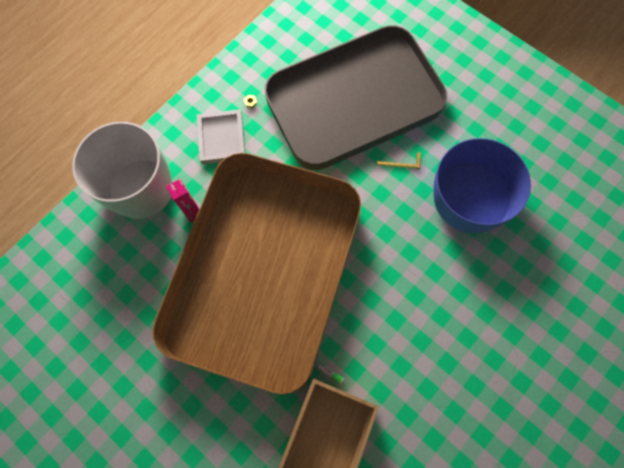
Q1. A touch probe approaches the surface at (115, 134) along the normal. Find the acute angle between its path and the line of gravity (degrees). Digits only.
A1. 87

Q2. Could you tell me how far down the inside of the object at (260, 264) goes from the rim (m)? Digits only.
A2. 0.055

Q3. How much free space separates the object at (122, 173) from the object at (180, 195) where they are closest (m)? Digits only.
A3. 0.020

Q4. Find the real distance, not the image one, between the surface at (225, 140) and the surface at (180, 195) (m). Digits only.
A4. 0.177

